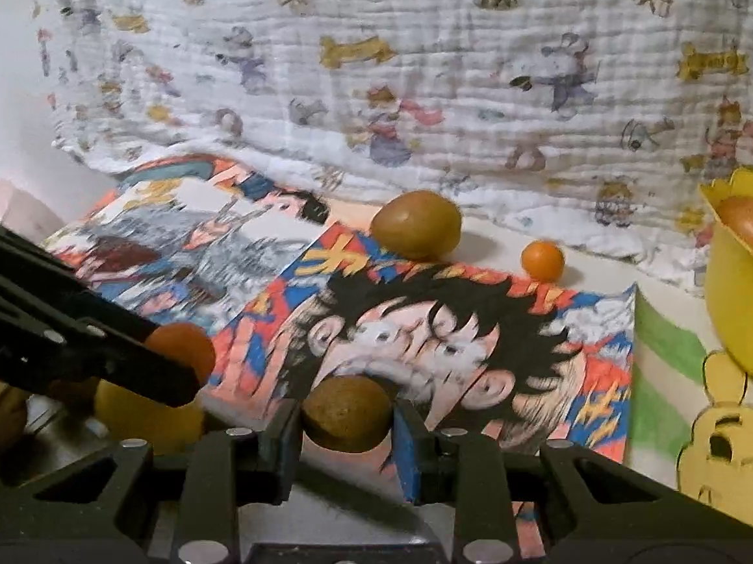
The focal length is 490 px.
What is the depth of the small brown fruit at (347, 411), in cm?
14.8
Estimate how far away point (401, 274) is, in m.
0.375
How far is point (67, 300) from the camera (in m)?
0.198
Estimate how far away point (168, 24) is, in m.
0.464
